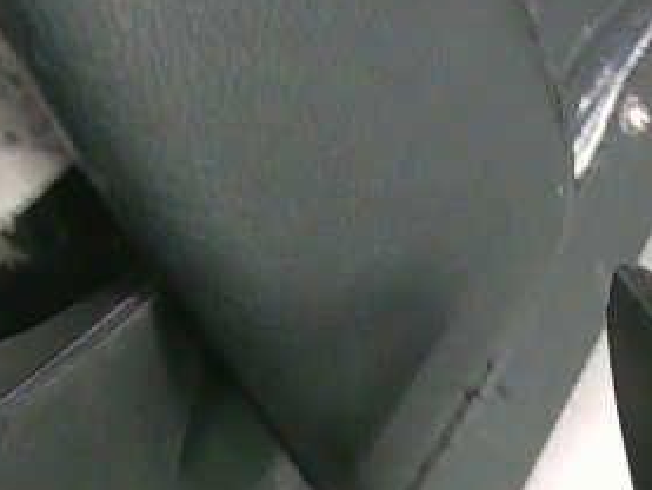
Of point (29, 269) and point (497, 420), the more distant from the viewpoint is point (497, 420).
Of point (556, 460) and point (488, 229), the more distant from the viewpoint is point (556, 460).
As the crow flies, point (488, 229) to point (387, 232) is 3 cm.
The scene depth at point (297, 182) is 13 cm.
The 3D distance between point (556, 460) and point (29, 269) comes to 17 cm.
Point (318, 446) has a depth from the camera of 15 cm.
